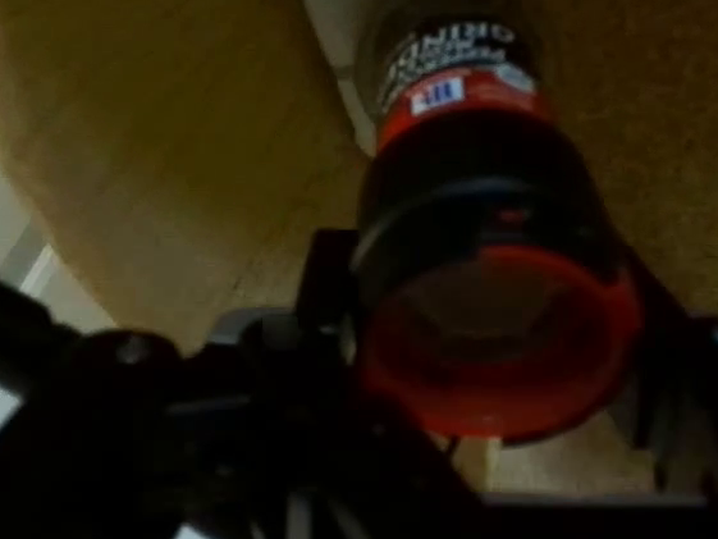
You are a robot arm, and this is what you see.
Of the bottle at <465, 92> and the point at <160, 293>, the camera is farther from the point at <160, 293>.
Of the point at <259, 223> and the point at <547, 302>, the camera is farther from the point at <259, 223>.
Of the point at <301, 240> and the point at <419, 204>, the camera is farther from the point at <301, 240>.
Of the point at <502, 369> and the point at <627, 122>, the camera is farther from the point at <627, 122>.
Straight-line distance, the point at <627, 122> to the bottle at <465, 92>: 10.5 cm.
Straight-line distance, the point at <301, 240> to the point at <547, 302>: 11.5 cm.
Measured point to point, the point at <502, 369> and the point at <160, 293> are 10.5 cm apart.
